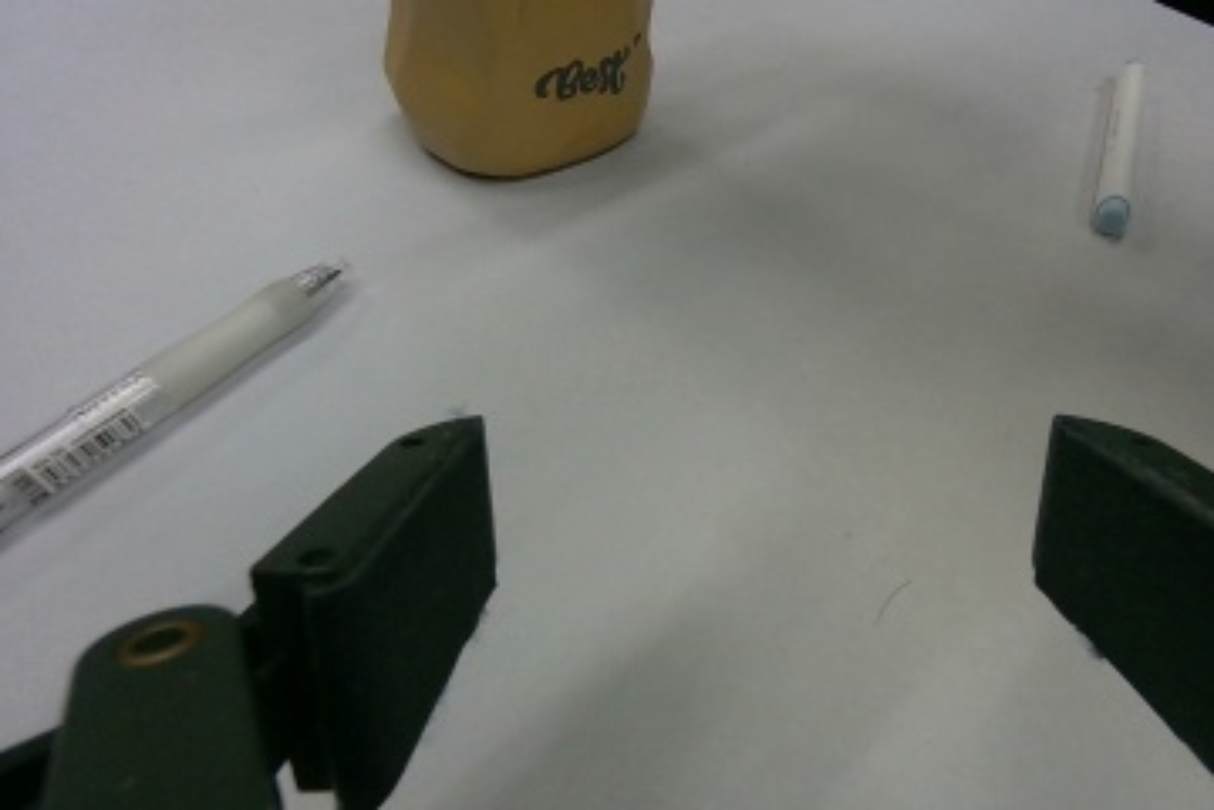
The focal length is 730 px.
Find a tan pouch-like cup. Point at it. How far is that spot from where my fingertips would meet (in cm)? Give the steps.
Where the fingertips would meet: pixel (770, 454), depth: about 11.4 cm
Tan pouch-like cup: pixel (517, 75), depth: about 20.6 cm
Ahead = object depth - fingertip depth = 20.6 - 11.4 = 9.2 cm
Right of the fingertips: about -6.3 cm
Down from the fingertips: about -10.0 cm
Total distance = sqrt(ahead^2 + right^2 + down^2) = sqrt(9.2^2 + (-6.3)^2 + (-10.0)^2) = 15.0 cm
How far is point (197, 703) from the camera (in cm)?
5.3
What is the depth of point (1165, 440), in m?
0.204
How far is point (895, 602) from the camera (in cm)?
15.9
